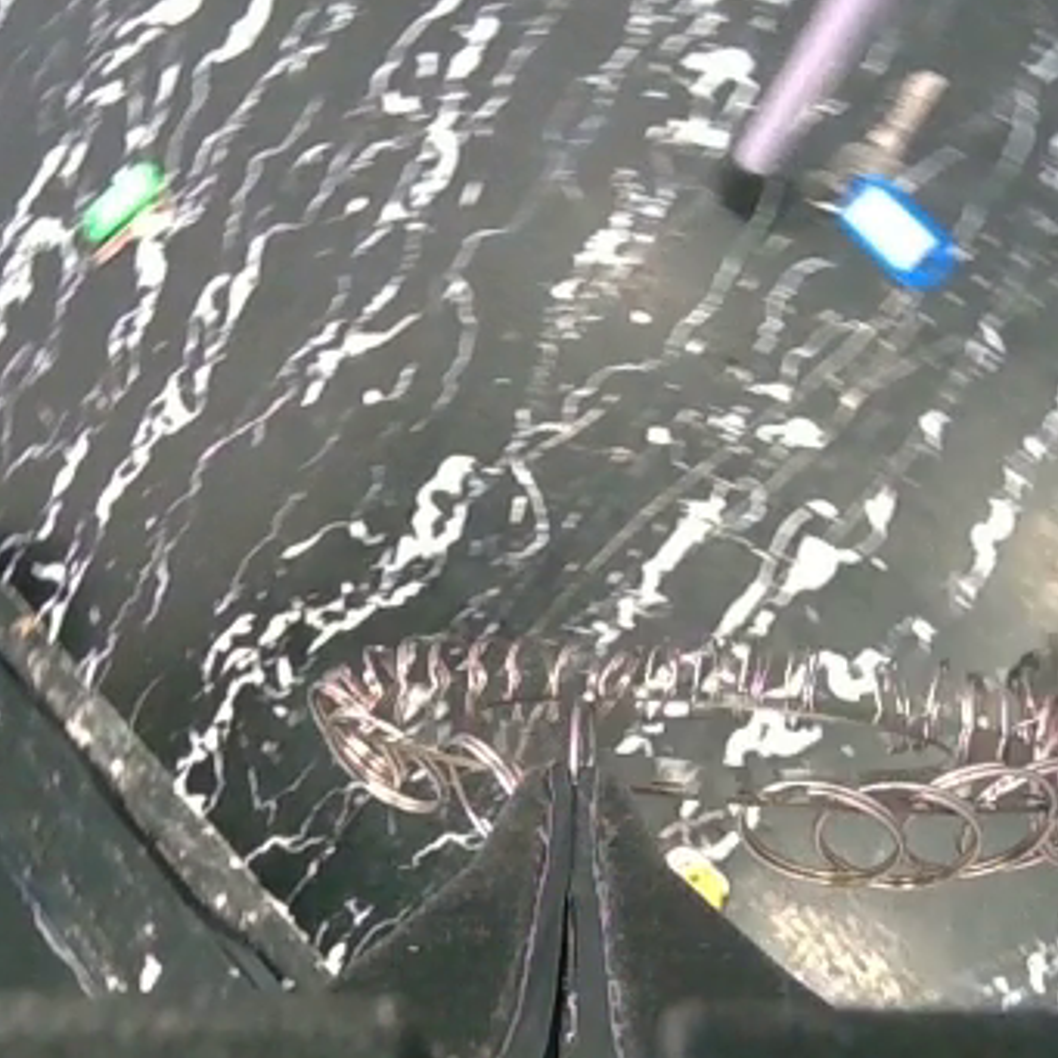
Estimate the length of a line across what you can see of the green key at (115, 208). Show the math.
Real span ≈ 5.2 cm
Opposite edges: (86, 238), (156, 167)
Span in pixels = sqrt((156 - 86)^2 + (238 - 167)^2) = 100 px
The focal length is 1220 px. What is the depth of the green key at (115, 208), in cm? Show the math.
Depth = focal length * real span / span in pixels = 1220 * 5.2 / 100 = 63.4 cm
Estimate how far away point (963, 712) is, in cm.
40.8
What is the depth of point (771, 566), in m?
0.444
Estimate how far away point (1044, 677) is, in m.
0.400
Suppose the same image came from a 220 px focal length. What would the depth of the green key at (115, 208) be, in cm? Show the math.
Depth = focal length * real span / span in pixels = 220 * 5.2 / 100 = 11.4 cm
